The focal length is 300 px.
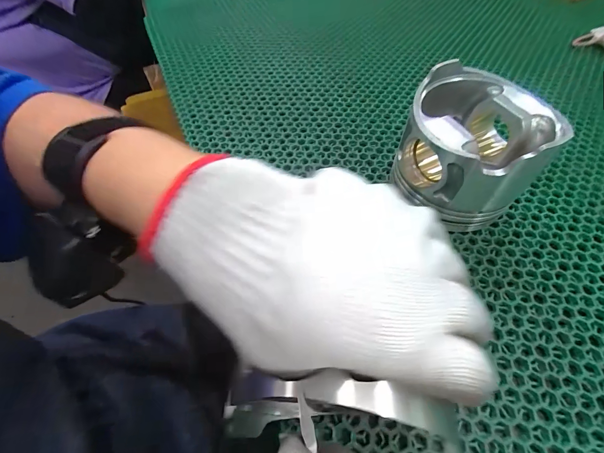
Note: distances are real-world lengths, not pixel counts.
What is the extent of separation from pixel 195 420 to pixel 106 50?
0.765 meters

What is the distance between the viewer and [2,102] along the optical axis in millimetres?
180

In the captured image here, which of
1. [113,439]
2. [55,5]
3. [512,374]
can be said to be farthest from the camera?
[55,5]

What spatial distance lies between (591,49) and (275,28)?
1.568ft

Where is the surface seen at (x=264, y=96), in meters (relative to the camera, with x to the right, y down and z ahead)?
(-0.050, -0.173, 0.399)

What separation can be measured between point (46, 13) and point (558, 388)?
3.202 feet

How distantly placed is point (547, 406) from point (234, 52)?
0.537 metres

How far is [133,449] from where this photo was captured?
250 millimetres

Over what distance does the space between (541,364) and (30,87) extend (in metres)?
0.398

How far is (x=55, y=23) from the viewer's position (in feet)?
2.046

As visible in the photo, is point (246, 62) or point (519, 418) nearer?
point (519, 418)

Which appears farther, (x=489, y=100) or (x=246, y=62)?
(x=246, y=62)

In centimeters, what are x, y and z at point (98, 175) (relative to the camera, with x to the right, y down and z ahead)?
(-10.2, -2.6, 15.0)

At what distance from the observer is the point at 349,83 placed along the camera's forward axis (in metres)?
0.415

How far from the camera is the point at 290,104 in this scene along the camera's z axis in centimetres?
39.0

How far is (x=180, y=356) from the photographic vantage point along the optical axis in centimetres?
37.4

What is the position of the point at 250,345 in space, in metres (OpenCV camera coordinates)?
(-0.019, 0.045, 0.112)

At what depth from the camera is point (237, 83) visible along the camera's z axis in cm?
41.9

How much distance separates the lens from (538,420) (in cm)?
19.7

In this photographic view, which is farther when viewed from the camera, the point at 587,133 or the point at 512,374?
the point at 587,133

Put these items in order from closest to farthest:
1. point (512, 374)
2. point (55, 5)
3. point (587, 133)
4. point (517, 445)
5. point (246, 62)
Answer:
point (517, 445)
point (512, 374)
point (587, 133)
point (246, 62)
point (55, 5)

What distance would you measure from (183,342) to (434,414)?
0.359 meters

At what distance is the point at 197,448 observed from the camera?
0.298 metres
